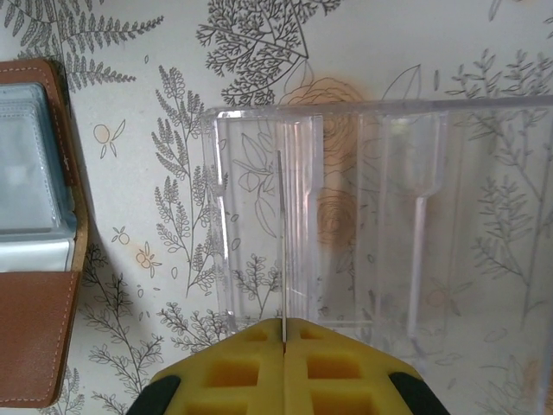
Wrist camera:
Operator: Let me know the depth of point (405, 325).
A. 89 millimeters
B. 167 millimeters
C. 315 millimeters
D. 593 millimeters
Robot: B.
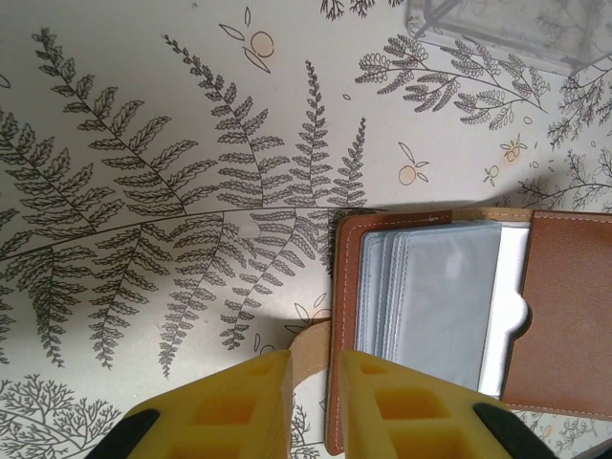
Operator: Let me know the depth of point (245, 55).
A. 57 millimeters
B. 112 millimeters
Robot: B.
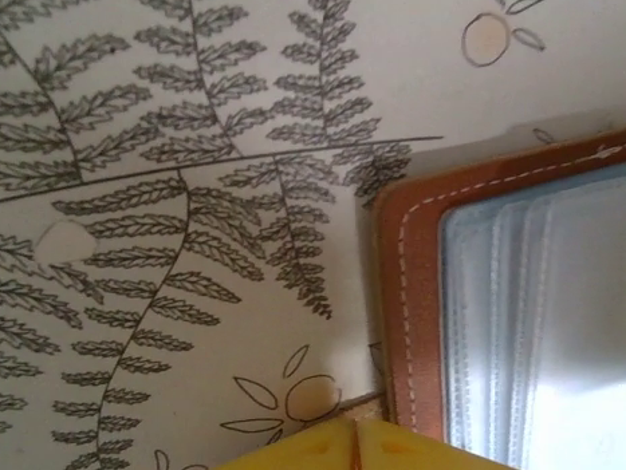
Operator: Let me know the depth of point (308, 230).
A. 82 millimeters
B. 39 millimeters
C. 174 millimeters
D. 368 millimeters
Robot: A.
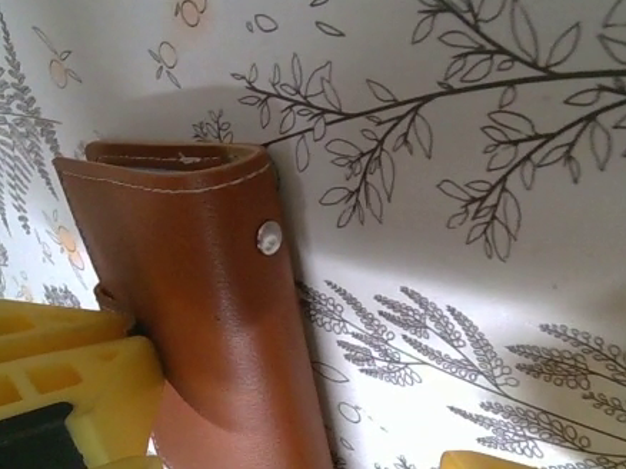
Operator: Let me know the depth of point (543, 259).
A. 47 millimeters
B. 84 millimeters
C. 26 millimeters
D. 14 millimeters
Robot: B.
